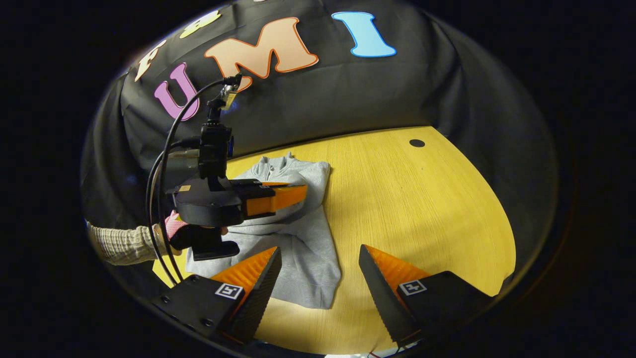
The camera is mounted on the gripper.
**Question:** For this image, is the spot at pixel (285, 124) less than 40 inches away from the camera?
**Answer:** Yes.

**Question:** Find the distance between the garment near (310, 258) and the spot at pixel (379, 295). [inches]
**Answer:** ~8.1 inches.

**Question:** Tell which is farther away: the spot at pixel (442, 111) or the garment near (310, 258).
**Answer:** The spot at pixel (442, 111).

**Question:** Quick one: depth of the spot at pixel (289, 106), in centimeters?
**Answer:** ~51.9 centimeters.

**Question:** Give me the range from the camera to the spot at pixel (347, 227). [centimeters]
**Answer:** ~30.1 centimeters.

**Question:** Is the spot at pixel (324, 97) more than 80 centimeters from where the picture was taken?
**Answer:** No.

